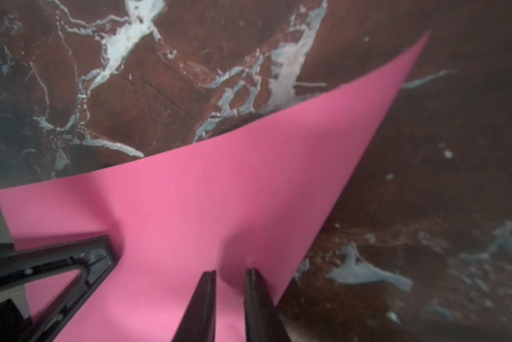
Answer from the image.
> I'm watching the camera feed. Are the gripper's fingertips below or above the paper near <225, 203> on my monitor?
In the image, the gripper's fingertips are below the paper near <225, 203>.
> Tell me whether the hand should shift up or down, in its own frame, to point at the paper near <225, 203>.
In the end effector's frame, pointing straight at the paper near <225, 203> requires the gripper to move up.
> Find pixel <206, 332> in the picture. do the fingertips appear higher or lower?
The fingertips are higher in the picture.
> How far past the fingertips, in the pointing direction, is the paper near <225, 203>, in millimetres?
The approach depth from the fingertips to the paper near <225, 203> is about 16mm.
